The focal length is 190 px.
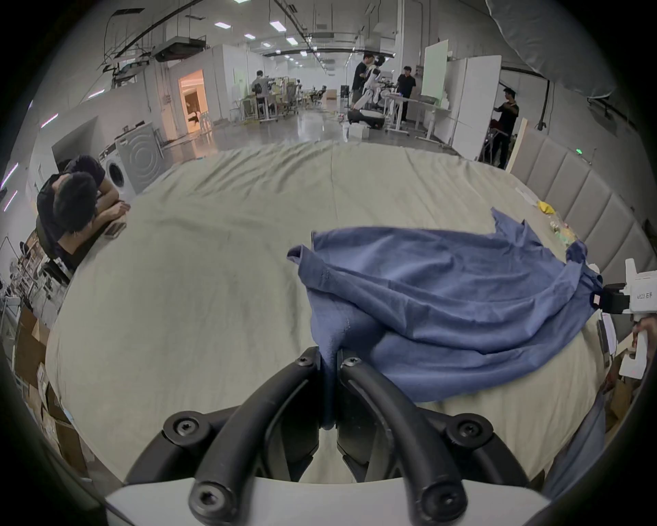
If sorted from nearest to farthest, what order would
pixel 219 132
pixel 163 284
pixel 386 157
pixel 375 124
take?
pixel 163 284, pixel 386 157, pixel 375 124, pixel 219 132

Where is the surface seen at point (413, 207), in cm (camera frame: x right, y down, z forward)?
(19.1, -12.7, 40.3)

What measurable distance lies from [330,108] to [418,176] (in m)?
6.372

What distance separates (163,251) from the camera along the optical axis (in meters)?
0.310

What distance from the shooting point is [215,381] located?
0.176 m

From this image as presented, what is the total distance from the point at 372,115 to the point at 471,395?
13.181ft

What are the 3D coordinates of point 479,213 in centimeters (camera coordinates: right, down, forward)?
(40.6, -13.7, 41.2)

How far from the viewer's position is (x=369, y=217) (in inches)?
14.56

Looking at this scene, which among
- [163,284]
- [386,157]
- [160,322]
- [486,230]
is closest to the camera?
[160,322]

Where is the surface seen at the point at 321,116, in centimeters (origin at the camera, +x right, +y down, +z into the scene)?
(-17.7, -374.7, 404.6)

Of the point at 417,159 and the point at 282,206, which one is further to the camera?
the point at 417,159

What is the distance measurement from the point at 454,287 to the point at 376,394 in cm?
24.6

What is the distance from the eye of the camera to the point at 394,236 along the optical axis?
311 mm

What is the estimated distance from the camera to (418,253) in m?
0.294

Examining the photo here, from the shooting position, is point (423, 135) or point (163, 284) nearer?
point (163, 284)

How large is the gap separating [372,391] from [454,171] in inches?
32.24

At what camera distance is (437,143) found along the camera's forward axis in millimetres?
2770

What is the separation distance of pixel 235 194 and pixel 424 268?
0.454 meters

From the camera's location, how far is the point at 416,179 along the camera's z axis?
1.656ft

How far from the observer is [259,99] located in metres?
3.835

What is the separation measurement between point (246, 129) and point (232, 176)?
4515mm

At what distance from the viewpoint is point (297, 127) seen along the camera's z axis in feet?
10.655

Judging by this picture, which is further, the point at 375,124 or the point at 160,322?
the point at 375,124
